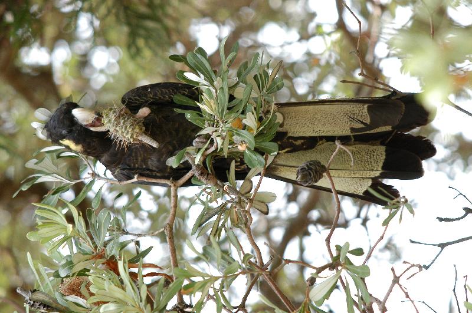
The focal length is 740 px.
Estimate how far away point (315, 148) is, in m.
1.24
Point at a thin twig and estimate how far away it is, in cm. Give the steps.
Position in the image: (171, 237)
Opposite edges: (171, 184), (178, 304)
Size in the image = √((178 - 171)² + (304 - 184)²) = 120 px
Physical size ≈ 17.5 cm
Distance from the camera = focal length × physical size / size in the image = 740 × 17.5 / 120 = 107.9 cm
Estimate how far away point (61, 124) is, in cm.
119.7
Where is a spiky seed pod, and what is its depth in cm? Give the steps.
Position in the image: (123, 127)
Opposite edges: (101, 111), (148, 142)
Size in the image = √((148 - 101)² + (142 - 111)²) = 56 px
Physical size ≈ 8.6 cm
Distance from the camera = focal length × physical size / size in the image = 740 × 8.6 / 56 = 113.6 cm
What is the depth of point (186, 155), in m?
1.07
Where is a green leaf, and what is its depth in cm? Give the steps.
Position in the image: (102, 226)
Opposite edges: (100, 247), (105, 208)
Size in the image = √((105 - 100)² + (247 - 208)²) = 39 px
Physical size ≈ 5.8 cm
Distance from the camera = focal length × physical size / size in the image = 740 × 5.8 / 39 = 110.1 cm
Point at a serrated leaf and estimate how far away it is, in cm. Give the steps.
Position in the image: (324, 287)
Opposite edges: (310, 299), (341, 271)
Size in the image = √((341 - 310)² + (299 - 271)²) = 42 px
Physical size ≈ 5.3 cm
Distance from the camera = focal length × physical size / size in the image = 740 × 5.3 / 42 = 93.4 cm
